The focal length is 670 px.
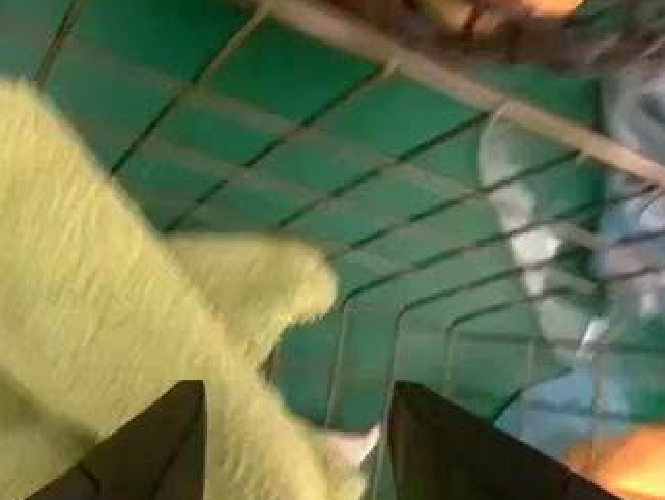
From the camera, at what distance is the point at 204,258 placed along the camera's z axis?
19.4 cm

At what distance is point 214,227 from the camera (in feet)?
0.820

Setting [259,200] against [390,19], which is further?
[259,200]

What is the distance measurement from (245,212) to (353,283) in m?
0.060

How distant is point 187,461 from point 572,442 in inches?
12.40

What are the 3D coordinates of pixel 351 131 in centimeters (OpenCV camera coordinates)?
(0.6, -4.9, 29.2)

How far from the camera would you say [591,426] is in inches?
14.45

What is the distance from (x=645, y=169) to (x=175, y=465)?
0.461 feet

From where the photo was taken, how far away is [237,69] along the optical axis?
0.260 metres

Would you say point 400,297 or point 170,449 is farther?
point 400,297

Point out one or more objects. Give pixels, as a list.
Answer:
- pale green towel [88,312]

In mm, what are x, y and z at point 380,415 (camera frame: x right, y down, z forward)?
(20, 73, 296)

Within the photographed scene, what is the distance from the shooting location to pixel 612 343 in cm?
39.9

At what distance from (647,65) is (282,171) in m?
0.213

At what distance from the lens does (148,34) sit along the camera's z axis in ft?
0.771

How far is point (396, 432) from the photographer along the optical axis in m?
0.100

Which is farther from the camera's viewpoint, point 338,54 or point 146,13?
point 338,54

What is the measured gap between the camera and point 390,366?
0.305 meters
